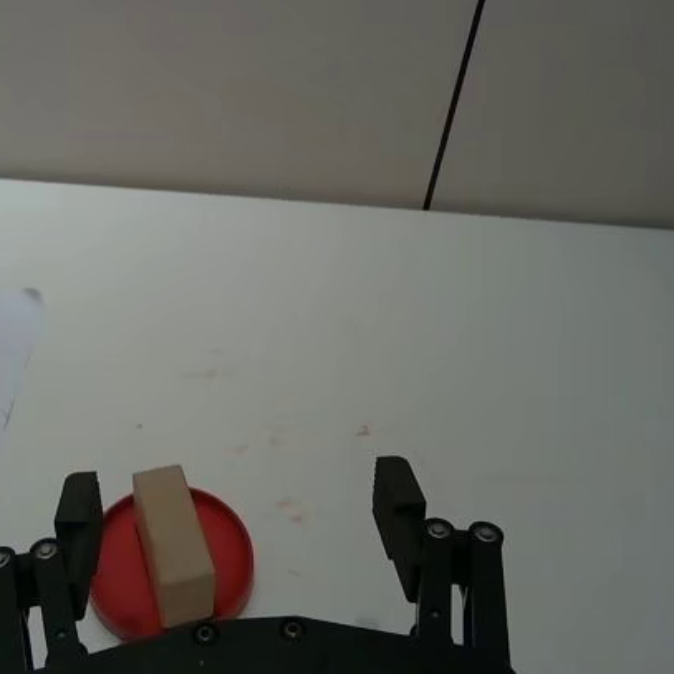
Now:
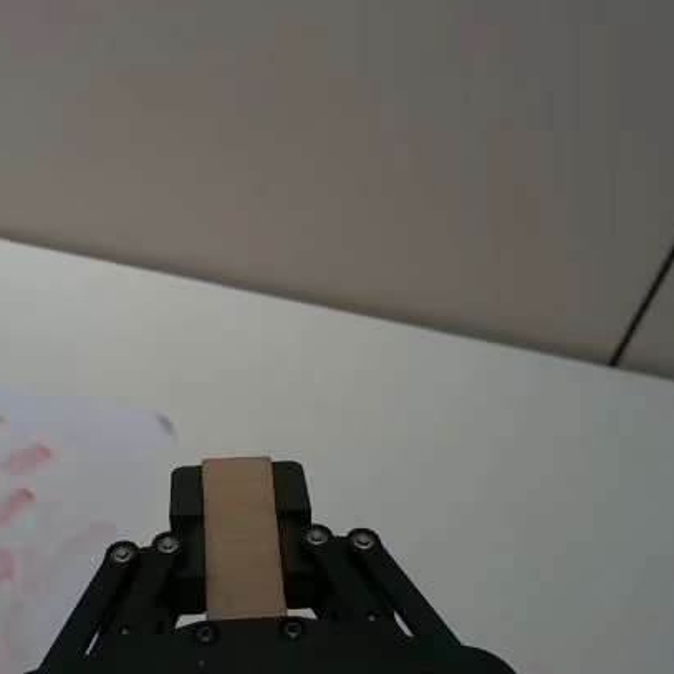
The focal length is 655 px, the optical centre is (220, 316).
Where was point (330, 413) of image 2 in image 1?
[181, 269]
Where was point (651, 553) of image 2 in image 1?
[446, 335]
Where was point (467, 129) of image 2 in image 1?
[265, 3]
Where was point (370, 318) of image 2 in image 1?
[214, 193]
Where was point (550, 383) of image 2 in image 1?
[369, 225]
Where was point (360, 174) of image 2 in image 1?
[181, 57]
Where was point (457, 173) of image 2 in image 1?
[264, 45]
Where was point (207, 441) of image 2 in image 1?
[72, 303]
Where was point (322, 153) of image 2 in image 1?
[144, 40]
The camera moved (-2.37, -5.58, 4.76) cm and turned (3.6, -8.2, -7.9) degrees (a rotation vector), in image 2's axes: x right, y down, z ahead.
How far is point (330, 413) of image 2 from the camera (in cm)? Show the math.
Match in image 1: (181, 269)
Lens distortion: small
Without the rotation = (181, 269) rotated by (-3.6, 8.2, 7.9) degrees = (279, 312)
Disparity in y = 312 - 413 = -101 px
Pixels from centre = 312 - 316 = -4 px
Depth = (focal length * move down - pixels from centre * move ahead) / disparity = (655 * (-5.58) - (-4) * 4.76) / (-101) = (-3654.9 - (-19.04)) / (-101) = -3635.86 / (-101) = 36.0 cm
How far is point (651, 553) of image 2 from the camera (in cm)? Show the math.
Match in image 1: (446, 335)
Lens distortion: small
Without the rotation = (446, 335) rotated by (-3.6, 8.2, 7.9) degrees = (550, 419)
Disparity in y = 419 - 553 = -134 px
Pixels from centre = 419 - 316 = 103 px
Depth = (focal length * move down - pixels from centre * move ahead) / disparity = (655 * (-5.58) - 103 * 4.76) / (-134) = (-3654.9 - 490.28) / (-134) = -4145.18 / (-134) = 30.9 cm
